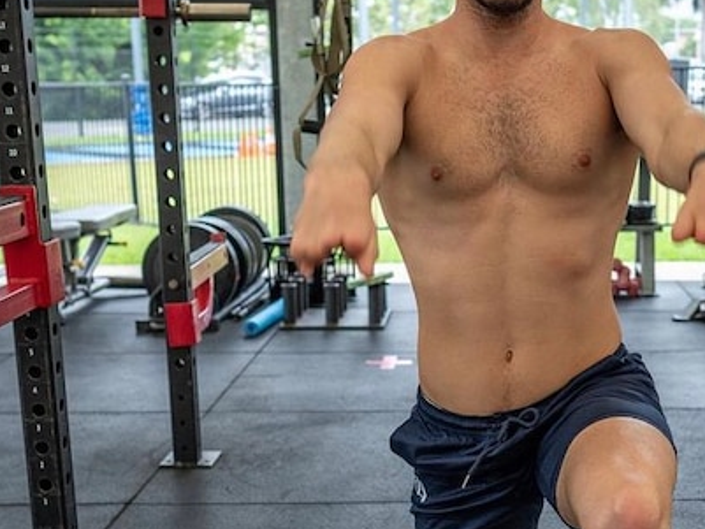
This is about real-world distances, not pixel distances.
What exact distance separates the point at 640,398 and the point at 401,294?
4.77 meters

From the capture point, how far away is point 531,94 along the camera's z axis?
1785 mm

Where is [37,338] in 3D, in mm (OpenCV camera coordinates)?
(-657, 158, 2374)

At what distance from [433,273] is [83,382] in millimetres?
3185

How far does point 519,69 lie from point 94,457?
243 cm

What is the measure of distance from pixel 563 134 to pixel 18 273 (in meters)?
1.20

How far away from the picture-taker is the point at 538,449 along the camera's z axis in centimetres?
181

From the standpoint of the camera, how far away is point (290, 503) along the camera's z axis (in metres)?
3.19

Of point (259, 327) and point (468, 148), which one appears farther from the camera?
point (259, 327)

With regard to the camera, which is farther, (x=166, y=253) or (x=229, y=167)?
(x=229, y=167)

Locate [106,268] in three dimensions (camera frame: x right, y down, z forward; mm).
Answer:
(-1666, 27, 7650)

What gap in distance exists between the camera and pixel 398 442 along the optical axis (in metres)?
2.03

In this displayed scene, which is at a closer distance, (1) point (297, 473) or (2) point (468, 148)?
(2) point (468, 148)

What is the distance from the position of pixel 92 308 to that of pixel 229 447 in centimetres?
275

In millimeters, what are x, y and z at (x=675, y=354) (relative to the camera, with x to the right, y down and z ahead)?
(1496, 416, 4763)

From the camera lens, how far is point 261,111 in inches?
277

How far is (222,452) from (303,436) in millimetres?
295

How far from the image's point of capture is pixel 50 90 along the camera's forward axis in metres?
7.15

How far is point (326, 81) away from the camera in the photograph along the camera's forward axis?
3.82m

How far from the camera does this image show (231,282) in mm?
5818

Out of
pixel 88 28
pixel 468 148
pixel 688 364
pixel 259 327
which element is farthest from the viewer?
pixel 88 28

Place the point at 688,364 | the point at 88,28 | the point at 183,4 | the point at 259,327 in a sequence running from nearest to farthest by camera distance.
1. the point at 183,4
2. the point at 688,364
3. the point at 259,327
4. the point at 88,28

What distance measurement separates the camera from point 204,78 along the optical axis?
7.37 metres
